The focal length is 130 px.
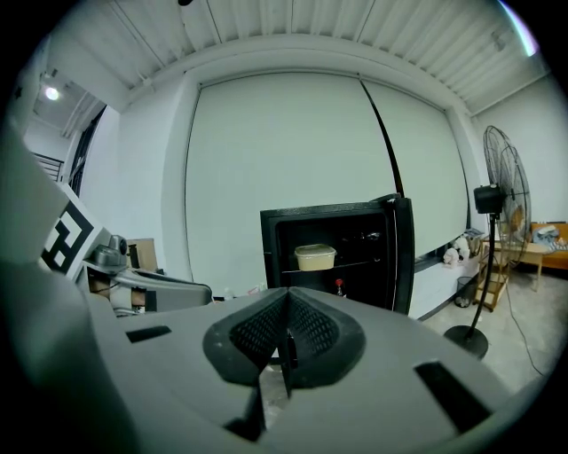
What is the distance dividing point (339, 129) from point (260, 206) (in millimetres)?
893

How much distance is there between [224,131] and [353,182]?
3.632ft

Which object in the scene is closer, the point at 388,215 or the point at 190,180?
the point at 388,215

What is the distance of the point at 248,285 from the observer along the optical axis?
89.9cm

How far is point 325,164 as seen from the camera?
912mm

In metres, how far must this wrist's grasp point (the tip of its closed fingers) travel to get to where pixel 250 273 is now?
0.88

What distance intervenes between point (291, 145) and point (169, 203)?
1.01 meters

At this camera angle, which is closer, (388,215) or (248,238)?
(388,215)

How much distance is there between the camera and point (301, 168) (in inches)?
35.88

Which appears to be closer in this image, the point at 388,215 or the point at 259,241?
the point at 388,215

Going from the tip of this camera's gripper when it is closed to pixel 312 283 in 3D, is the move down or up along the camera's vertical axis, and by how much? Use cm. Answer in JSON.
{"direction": "down", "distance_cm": 23.6}

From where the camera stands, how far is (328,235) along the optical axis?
1.975ft

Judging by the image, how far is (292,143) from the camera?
915mm

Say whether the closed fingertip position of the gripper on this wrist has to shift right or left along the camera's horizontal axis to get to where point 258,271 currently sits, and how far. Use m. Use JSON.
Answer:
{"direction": "left", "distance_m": 0.187}

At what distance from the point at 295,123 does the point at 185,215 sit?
3.747ft

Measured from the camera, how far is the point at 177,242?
0.84 metres

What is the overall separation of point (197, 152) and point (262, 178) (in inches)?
25.35

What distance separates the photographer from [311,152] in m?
0.91

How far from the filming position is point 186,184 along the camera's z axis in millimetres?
921

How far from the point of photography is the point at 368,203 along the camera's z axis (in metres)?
0.34

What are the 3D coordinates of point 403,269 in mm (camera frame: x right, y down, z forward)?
(319, 121, 287)

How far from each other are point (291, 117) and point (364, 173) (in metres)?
0.74

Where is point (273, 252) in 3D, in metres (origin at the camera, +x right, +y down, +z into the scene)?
(-0.033, 0.071, 0.340)

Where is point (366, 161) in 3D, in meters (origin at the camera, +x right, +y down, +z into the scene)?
(0.641, -0.501, 0.915)

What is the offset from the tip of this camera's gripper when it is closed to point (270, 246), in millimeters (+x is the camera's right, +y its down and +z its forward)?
(-35, 2, 235)
